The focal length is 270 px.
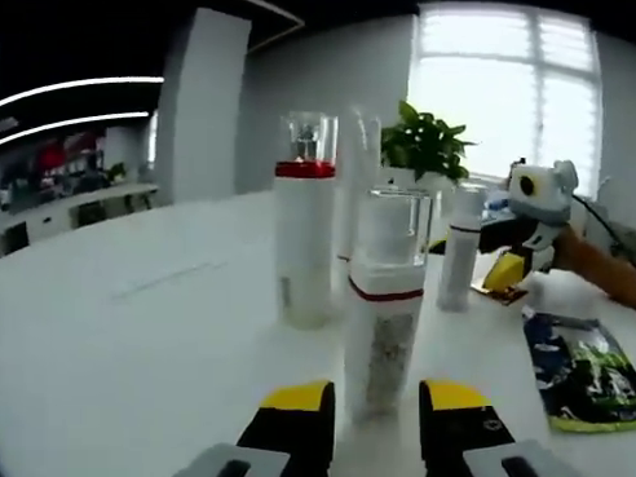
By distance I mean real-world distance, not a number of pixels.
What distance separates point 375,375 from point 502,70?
2.575 meters

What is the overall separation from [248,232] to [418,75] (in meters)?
2.405

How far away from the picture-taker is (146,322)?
0.209 metres

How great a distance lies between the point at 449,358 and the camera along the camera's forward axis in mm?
170

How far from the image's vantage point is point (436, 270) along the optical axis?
0.337 metres

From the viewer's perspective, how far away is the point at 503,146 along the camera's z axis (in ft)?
5.840

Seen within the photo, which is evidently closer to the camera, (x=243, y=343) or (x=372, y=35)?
(x=243, y=343)

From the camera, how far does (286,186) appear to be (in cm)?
19.4

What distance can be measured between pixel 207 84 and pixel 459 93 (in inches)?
93.20

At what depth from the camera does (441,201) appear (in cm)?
83.1

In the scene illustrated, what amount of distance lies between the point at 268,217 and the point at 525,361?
573mm

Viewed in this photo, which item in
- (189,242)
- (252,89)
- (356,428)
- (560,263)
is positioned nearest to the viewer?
(356,428)

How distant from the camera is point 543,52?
4.274 feet

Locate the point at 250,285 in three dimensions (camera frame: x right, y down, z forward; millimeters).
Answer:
(-76, 50, 295)

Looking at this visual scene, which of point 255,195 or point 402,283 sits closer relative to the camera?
point 402,283

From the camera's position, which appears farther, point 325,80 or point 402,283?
point 325,80

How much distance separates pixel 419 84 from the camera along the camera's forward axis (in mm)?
2110

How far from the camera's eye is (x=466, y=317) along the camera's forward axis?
22.3 cm

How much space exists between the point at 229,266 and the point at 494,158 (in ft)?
7.452

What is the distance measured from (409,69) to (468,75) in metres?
0.562

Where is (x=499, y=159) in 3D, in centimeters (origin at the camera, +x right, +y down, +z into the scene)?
(145.1, -68.6, 182.5)

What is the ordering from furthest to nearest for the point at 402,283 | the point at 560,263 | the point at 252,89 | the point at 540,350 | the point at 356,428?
the point at 252,89 > the point at 560,263 > the point at 540,350 > the point at 356,428 > the point at 402,283

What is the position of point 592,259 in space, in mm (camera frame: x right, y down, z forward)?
(346, 20, 217)
